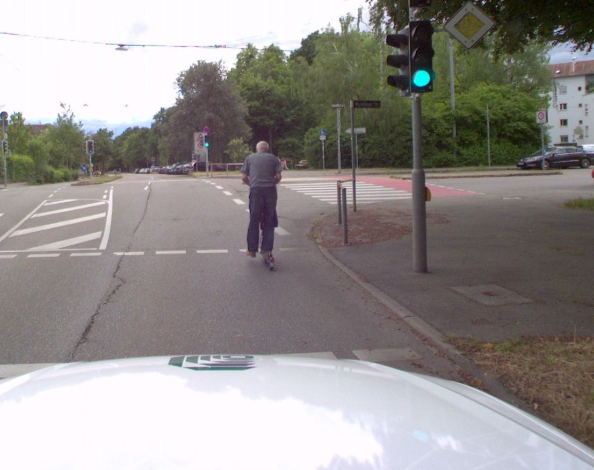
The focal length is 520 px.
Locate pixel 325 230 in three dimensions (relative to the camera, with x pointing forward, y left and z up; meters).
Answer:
(10.93, -0.47, 0.13)

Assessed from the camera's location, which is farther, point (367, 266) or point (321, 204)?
point (321, 204)

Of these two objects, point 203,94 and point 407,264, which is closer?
point 407,264

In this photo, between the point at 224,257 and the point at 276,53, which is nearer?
the point at 224,257

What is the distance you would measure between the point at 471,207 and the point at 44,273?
35.6 feet

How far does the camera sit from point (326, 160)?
4133 cm

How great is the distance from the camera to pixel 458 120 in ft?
128

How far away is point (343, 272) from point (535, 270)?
2.22 metres

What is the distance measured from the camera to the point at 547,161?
3478cm

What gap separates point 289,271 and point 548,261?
10.7ft

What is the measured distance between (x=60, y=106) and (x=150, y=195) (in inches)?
1596

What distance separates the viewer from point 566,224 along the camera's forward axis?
1061 cm

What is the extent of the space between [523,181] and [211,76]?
28546 millimetres

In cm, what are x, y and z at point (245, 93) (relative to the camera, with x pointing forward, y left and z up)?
(5434, 576, 1500)

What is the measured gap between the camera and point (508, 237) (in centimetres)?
934

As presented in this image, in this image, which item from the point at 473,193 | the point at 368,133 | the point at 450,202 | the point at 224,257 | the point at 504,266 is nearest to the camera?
the point at 504,266

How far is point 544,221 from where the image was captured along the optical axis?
1109 centimetres

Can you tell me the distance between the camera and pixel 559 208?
42.5 feet

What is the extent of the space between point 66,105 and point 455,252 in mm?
53547

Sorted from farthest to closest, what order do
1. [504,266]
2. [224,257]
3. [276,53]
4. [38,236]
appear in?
[276,53] → [38,236] → [224,257] → [504,266]

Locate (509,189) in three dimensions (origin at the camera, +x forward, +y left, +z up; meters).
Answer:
(21.35, -7.70, 1.86)

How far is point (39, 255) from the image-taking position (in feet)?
26.4

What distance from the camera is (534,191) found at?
19.6 m
